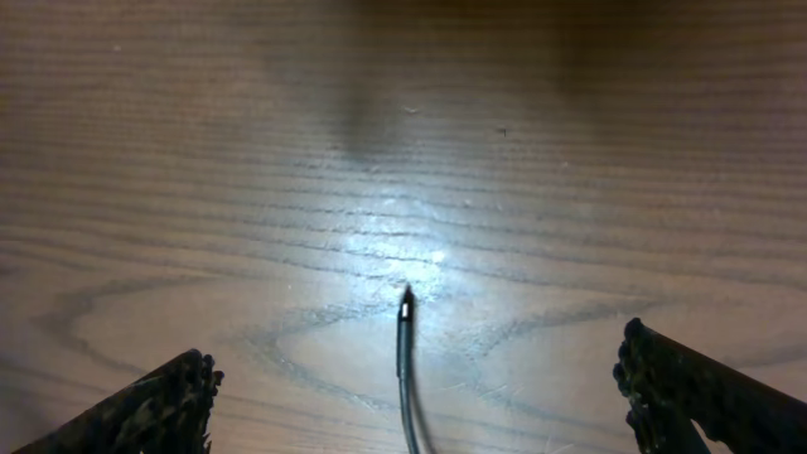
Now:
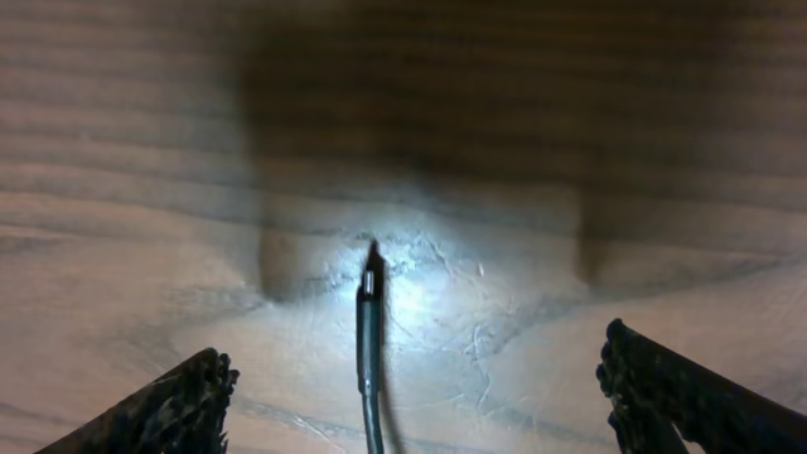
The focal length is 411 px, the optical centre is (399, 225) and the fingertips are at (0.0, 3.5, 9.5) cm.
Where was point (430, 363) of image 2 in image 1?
[442, 360]
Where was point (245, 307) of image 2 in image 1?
[326, 321]
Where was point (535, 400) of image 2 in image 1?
[513, 388]
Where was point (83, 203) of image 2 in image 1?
[233, 257]
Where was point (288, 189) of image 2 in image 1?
[355, 251]
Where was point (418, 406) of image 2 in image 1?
[435, 390]
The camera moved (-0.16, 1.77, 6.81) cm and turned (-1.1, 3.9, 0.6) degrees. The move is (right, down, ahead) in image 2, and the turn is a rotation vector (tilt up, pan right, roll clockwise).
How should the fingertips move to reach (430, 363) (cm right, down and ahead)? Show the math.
Match in image 1: (442, 360)
Lens distortion: small
Without the rotation = (442, 360) rotated by (1.1, -3.9, -0.6) degrees = (415, 350)
Shift in x = 415 - 430 = -15 px
Pixels from centre = 415 - 399 = 16 px
Depth = (focal length * move right - pixels from centre * move ahead) / shift = (411 * (-0.16) - 16 * 6.81) / (-15) = (-65.76 - 108.96) / (-15) = -174.72 / (-15) = 11.6 cm
Right of the camera = (x - centre x) * depth / focal length = (430 - 399) * 11.6 / 411 = 0.9 cm
Down from the camera = (y - centre y) * depth / focal length = (363 - 225) * 11.6 / 411 = 3.9 cm
Offset = (right, down, depth) - fingertips = (0.9, 3.9, 11.6) - (0.0, 3.5, 9.5) = (0.9, 0.4, 2.1) cm
Is that point where the fingertips would close? no
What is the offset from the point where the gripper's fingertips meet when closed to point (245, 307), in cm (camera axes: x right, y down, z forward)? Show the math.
Match in image 1: (326, 321)
Lens distortion: small
Without the rotation = (326, 321) rotated by (1.1, -3.9, -0.6) degrees = (298, 315)
Shift in x = 298 - 245 = 53 px
Pixels from centre = 298 - 399 = -101 px
Depth = (focal length * move right - pixels from centre * move ahead) / shift = (411 * (-0.16) - (-101) * 6.81) / 53 = (-65.76 - (-687.81)) / 53 = 622.05 / 53 = 11.7 cm
Right of the camera = (x - centre x) * depth / focal length = (245 - 399) * 11.7 / 411 = -4.4 cm
Down from the camera = (y - centre y) * depth / focal length = (307 - 225) * 11.7 / 411 = 2.3 cm
Offset = (right, down, depth) - fingertips = (-4.4, 2.3, 11.7) - (0.0, 3.5, 9.5) = (-4.4, -1.2, 2.2) cm
Is that point where the fingertips would close? no
